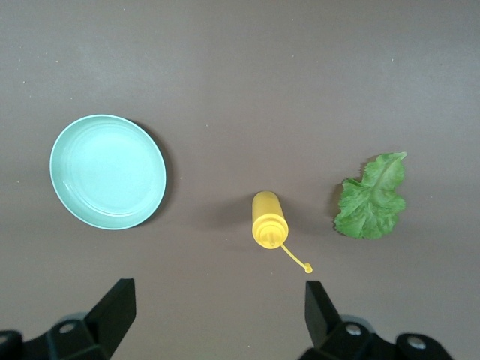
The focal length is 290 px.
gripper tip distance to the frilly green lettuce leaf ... 0.411 m.
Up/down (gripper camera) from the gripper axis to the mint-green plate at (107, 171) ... Up.
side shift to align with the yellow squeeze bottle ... 0.048 m to the right.
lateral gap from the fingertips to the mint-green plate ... 0.221 m to the left.
